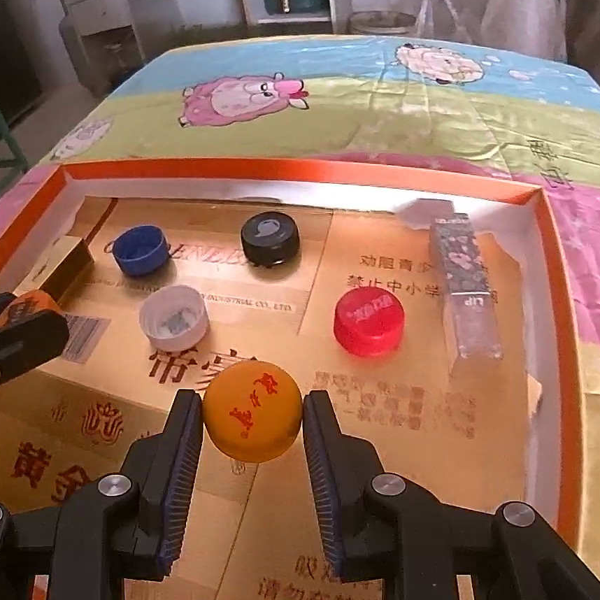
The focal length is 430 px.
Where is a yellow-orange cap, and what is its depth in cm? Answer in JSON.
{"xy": [252, 419], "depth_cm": 11.6}
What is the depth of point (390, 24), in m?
1.390
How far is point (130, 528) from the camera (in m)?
0.068
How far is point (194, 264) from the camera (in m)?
0.227
